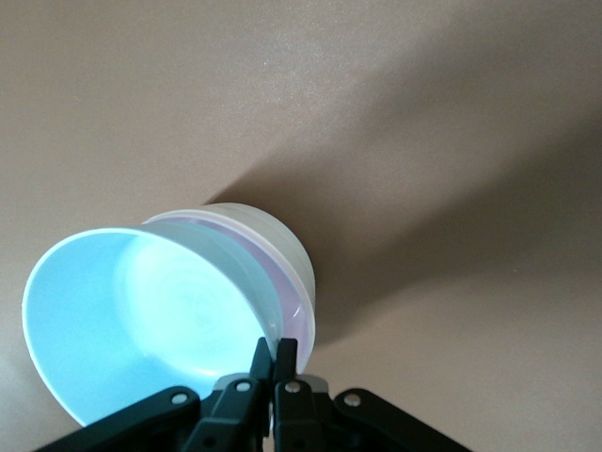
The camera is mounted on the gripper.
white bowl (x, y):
column 267, row 234
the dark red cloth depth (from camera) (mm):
Not in the image
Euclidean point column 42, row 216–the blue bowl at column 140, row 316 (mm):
138
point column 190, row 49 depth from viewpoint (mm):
195
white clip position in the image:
No white clip in view
